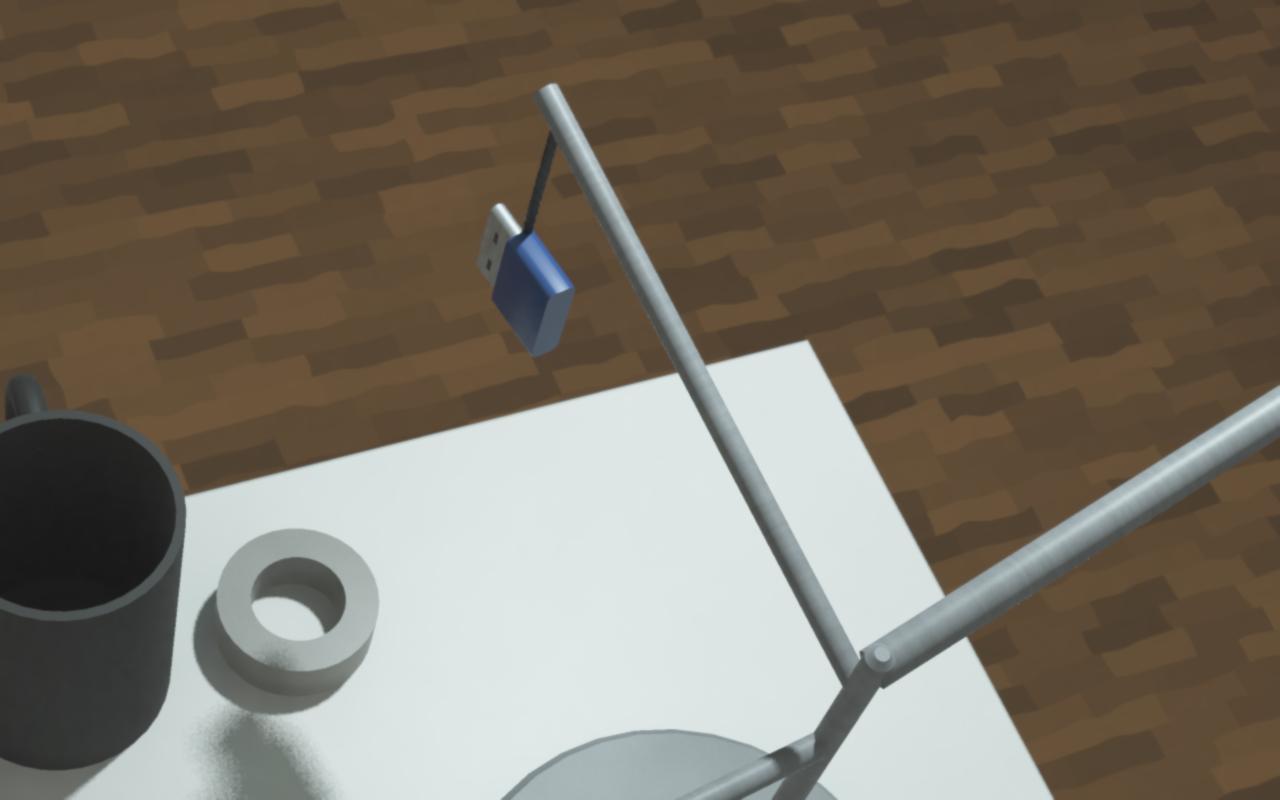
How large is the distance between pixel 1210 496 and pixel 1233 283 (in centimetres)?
24.7

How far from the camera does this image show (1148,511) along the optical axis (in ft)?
1.949

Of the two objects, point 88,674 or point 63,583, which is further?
point 63,583

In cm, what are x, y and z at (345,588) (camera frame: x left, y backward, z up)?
(10.0, -78.5, -6.4)

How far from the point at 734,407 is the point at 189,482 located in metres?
0.997

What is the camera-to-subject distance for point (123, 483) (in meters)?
0.725

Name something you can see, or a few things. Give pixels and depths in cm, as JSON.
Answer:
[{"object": "mug", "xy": [83, 554], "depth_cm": 76.9}]

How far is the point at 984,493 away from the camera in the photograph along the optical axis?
195.8 cm

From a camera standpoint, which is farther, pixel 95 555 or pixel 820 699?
pixel 820 699

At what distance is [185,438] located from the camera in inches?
71.74

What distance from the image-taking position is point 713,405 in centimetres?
60.0

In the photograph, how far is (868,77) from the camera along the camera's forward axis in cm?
219.8

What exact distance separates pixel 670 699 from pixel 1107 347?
4.395ft

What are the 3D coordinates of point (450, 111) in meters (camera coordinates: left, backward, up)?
(0.169, -2.065, 0.258)

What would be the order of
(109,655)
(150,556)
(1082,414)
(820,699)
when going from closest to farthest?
(109,655) < (150,556) < (820,699) < (1082,414)

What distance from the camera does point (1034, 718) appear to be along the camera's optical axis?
1.846m

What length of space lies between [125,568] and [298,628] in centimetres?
6.4

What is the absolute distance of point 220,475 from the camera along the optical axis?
5.940ft
